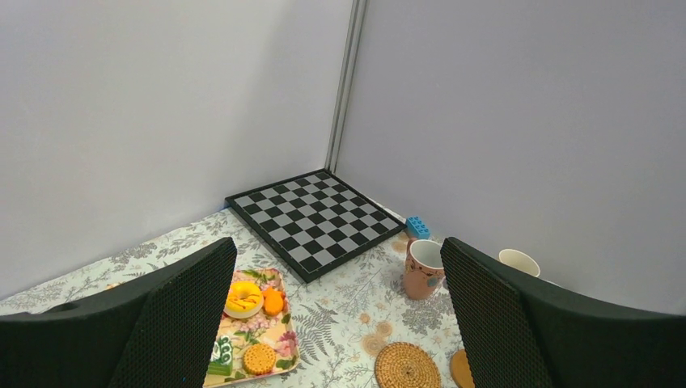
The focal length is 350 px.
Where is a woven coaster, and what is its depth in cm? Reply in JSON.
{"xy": [406, 369], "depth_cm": 55.9}
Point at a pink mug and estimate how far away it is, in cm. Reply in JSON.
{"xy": [425, 272], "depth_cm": 64.0}
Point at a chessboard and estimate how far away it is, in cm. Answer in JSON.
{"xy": [318, 221], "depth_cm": 81.3}
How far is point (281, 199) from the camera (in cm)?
86.0
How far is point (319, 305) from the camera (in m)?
0.641
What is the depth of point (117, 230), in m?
0.639
